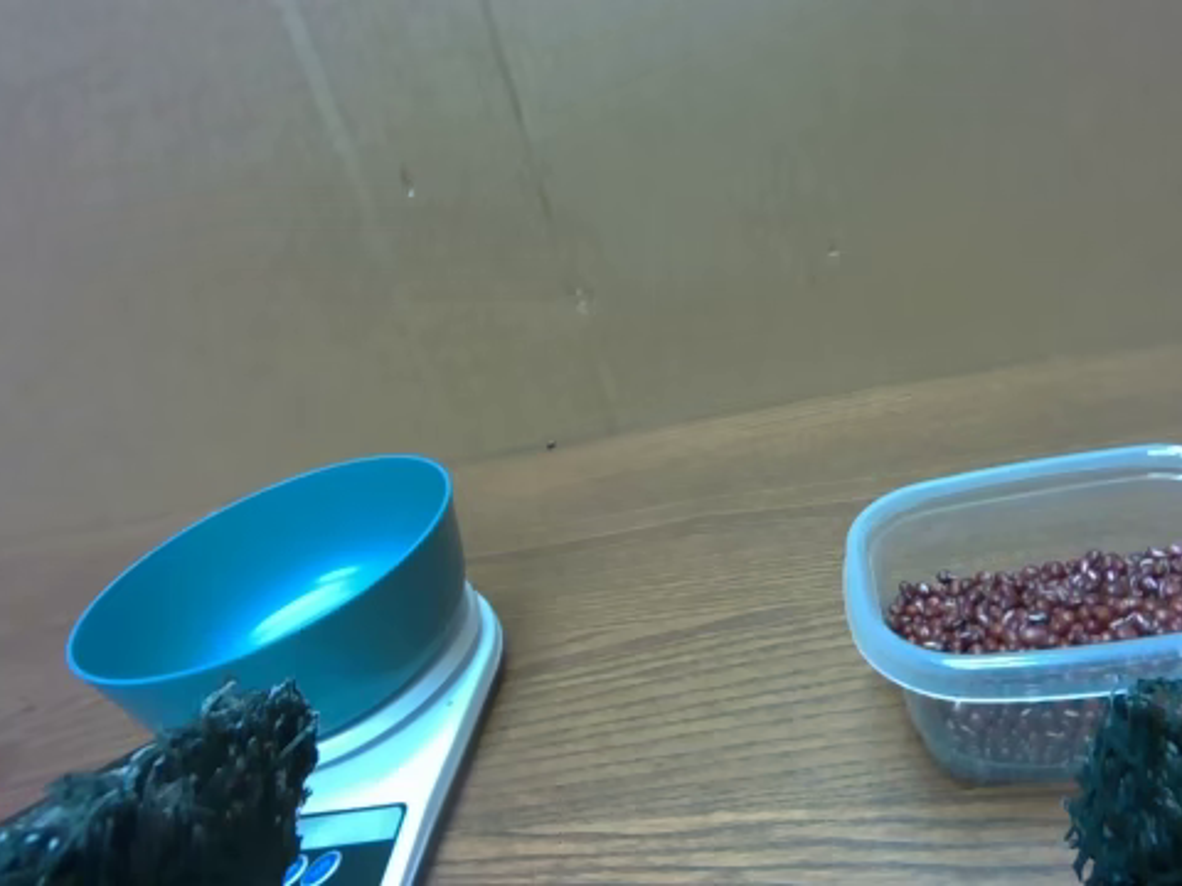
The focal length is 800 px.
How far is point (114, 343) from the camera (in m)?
0.653
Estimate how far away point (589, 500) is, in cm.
55.7
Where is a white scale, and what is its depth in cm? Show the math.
Pixel: (395, 759)
Edge pixels: (352, 726), (460, 769)
Apparent span = sqrt((460 - 352)**2 + (769 - 726)**2) = 116 px
Actual span ~ 5.0 cm
Distance = focal length * actual span / apparent span = 800 * 5.0 / 116 = 34.5 cm
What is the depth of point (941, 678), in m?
0.247
